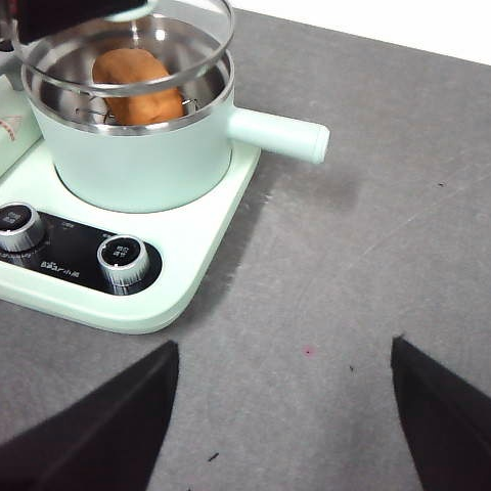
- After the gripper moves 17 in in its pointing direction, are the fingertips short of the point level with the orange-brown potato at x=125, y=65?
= No
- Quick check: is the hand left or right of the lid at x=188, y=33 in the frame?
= right
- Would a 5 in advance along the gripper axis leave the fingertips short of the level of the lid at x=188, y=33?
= Yes
